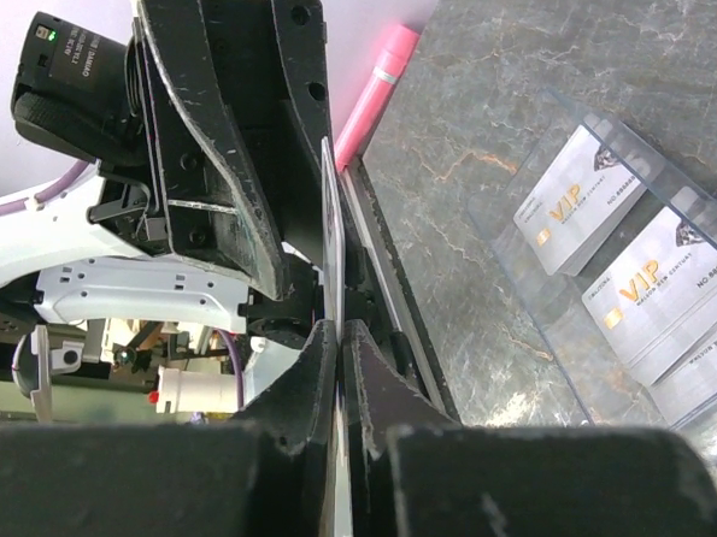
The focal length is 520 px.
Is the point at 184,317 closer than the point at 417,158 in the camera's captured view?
Yes

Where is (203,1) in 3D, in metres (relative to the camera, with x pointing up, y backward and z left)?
(0.101, -0.195, 0.059)

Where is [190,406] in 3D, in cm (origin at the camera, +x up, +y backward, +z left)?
(-26.9, -100.3, 32.6)

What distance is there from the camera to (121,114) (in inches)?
10.27

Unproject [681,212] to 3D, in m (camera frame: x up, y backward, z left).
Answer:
(0.029, -0.271, -0.167)

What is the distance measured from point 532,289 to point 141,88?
287 mm

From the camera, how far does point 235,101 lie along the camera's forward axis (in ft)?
0.648

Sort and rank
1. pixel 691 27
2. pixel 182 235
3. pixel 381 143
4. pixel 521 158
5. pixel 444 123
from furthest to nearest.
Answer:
pixel 381 143 → pixel 444 123 → pixel 521 158 → pixel 691 27 → pixel 182 235

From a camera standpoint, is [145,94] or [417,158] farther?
[417,158]

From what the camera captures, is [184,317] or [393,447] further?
[184,317]

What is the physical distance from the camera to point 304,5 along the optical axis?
0.206 m

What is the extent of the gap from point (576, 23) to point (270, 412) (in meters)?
0.409

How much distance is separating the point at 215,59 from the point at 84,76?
3.81 inches

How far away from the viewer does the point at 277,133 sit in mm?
201

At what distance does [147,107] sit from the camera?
20.9cm

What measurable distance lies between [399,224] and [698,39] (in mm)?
334

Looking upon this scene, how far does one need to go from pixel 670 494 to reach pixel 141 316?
0.525m

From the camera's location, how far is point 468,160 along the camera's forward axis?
48.6 centimetres

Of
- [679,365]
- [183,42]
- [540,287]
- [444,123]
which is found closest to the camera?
[183,42]

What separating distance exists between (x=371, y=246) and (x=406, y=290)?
11.1 cm

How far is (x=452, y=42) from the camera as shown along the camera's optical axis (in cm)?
55.3

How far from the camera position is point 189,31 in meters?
0.187

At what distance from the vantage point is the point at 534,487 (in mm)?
31
